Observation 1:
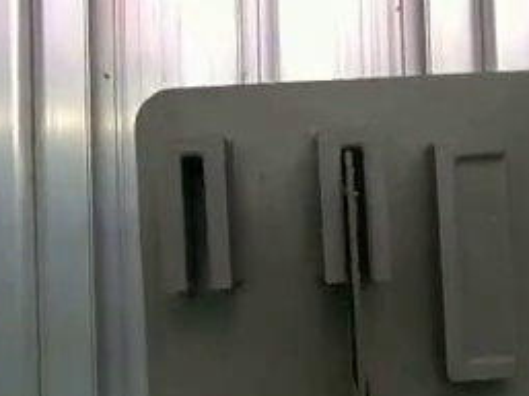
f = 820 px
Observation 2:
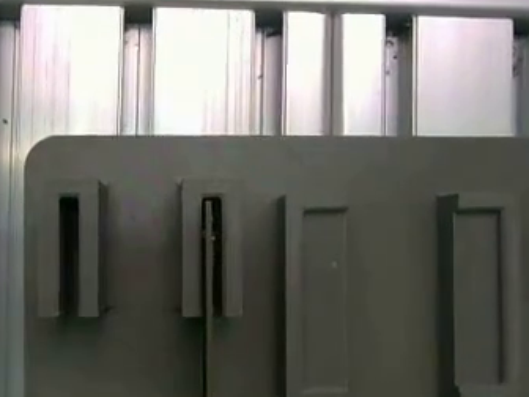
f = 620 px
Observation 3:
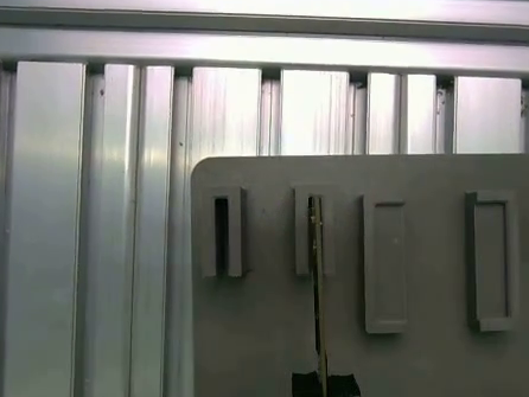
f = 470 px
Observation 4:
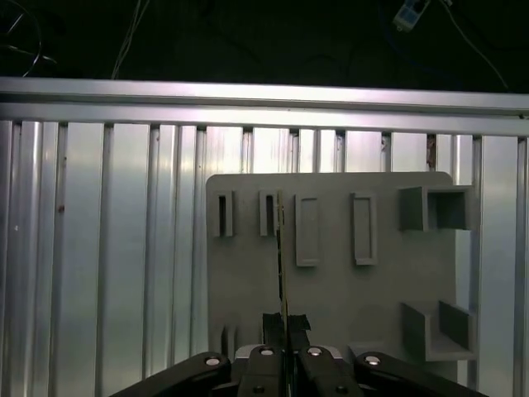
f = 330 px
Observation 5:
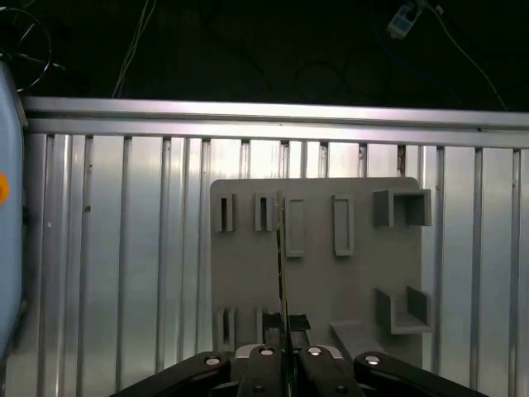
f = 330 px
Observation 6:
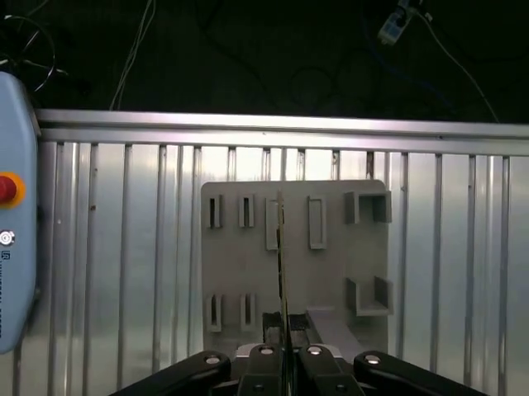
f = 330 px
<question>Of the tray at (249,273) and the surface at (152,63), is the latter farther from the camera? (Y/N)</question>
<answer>Y</answer>
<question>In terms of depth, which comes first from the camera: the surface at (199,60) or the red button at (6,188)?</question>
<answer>the red button at (6,188)</answer>
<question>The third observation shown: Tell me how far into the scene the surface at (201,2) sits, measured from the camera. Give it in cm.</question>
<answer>about 21.8 cm</answer>
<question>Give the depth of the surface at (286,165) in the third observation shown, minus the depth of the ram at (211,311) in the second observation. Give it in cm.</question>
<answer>5.1 cm</answer>
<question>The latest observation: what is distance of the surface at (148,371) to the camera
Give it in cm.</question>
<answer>about 37.2 cm</answer>
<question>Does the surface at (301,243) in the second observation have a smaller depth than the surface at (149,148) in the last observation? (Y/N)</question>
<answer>Y</answer>
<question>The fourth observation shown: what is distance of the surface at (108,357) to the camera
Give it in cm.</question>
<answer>about 27.8 cm</answer>
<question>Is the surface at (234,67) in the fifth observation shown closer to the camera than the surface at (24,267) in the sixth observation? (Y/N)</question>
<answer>N</answer>
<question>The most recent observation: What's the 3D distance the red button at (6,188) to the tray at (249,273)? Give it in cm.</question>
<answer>about 25.8 cm</answer>
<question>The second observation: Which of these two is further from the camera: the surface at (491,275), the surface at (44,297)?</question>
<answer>the surface at (491,275)</answer>
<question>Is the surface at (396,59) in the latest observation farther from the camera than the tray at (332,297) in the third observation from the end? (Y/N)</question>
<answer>Y</answer>
